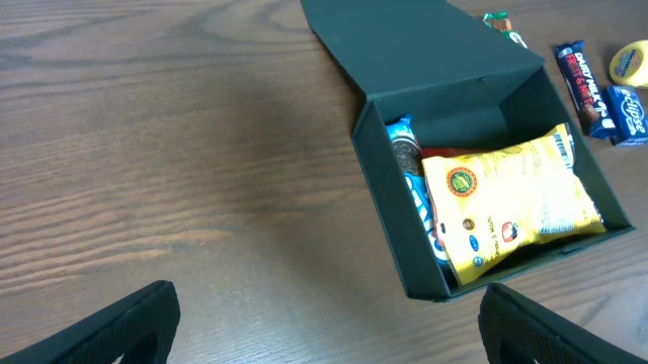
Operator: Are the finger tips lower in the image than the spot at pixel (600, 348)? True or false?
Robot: False.
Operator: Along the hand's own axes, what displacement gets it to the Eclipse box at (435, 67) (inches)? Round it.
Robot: 4 inches to the right, 1 inch up, 11 inches forward.
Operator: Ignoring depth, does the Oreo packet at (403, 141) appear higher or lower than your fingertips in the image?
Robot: The Oreo packet at (403, 141) is higher in the image.
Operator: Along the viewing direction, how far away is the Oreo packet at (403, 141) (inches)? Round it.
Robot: About 13 inches.
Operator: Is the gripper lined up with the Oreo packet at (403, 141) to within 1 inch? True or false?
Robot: False.
